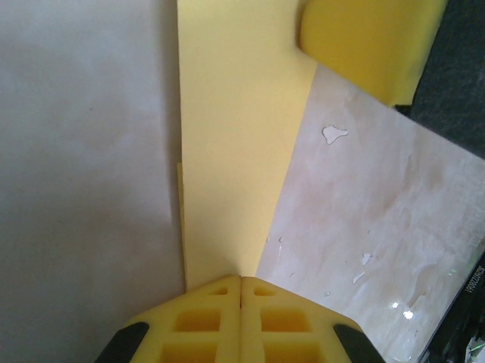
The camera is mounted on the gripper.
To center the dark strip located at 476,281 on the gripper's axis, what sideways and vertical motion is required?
In the end effector's frame, pointing the fingers straight at the dark strip located at 476,281 calls for a shift of 24.0 cm right and 14.8 cm down.
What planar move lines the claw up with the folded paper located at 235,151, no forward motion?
Lining up the fingers on the folded paper located at 235,151 means moving them 0.2 cm left and 4.3 cm up.
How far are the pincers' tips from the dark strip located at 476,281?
The Euclidean distance from the gripper fingertips to the dark strip located at 476,281 is 32.3 cm.
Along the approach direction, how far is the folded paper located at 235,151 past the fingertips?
Projected onto the approach axis, the distance from the fingertips to the folded paper located at 235,151 comes to 1.2 cm.
